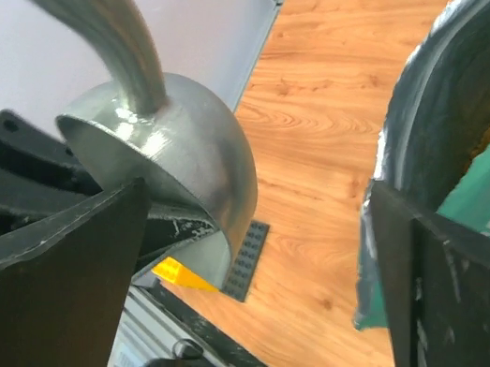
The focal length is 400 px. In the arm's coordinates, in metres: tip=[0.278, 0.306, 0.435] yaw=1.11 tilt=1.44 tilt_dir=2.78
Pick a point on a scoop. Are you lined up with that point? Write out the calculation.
Scoop: pixel (148, 127)
Spot straight below the gripper: (253, 188)
Offset right in the image ≈ -0.002 m
Offset up in the image ≈ 0.004 m
Image right, in the arm's axes = (cos(yaw), sin(yaw)) = (cos(1.11), sin(1.11)) = (0.445, 0.896)
Image up, in the arm's axes = (-sin(yaw), cos(yaw)) = (-0.896, 0.445)
Move = offset right × image right + offset up × image up = -0.002 × (0.445, 0.896) + 0.004 × (-0.896, 0.445) = (-0.004, 0.000) m
Goal = tip + move = (0.278, 0.306) + (-0.004, 0.000) = (0.274, 0.306) m
Length of the move = √((-0.004)² + 0.000²) = 0.004 m
Lined up (within 0.02 m)? 0.004 < 0.02, so yes
